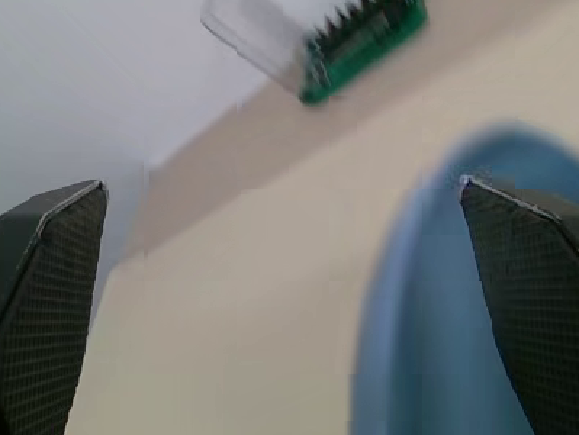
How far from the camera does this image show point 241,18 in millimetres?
666

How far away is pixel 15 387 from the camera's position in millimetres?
62

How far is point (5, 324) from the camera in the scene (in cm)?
5.9

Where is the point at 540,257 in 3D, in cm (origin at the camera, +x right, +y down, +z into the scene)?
(3.4, 0.5, 8.2)

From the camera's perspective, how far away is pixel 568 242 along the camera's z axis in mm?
76

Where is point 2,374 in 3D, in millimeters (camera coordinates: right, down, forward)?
(-30, 17, 59)

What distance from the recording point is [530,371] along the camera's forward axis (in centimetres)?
8.6

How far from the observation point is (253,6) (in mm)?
679

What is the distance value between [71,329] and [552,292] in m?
0.07

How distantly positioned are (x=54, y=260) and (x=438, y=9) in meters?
0.53

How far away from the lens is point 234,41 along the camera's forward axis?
660 mm

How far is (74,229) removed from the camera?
0.272 feet

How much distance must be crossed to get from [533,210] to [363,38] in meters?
0.54

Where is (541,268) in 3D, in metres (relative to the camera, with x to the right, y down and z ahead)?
(0.034, 0.007, 0.082)

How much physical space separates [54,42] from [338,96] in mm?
416

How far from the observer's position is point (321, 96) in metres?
0.62
